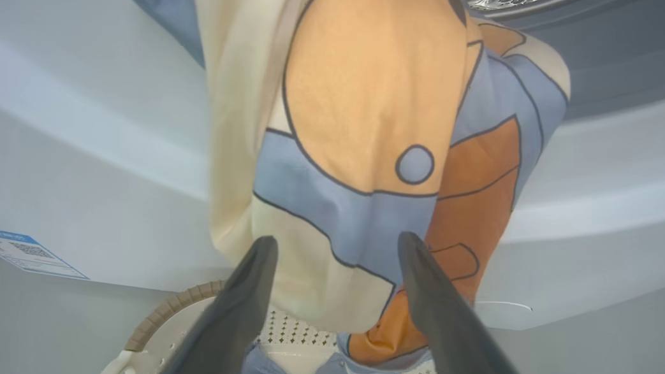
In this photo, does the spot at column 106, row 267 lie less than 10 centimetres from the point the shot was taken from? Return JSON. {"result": false}
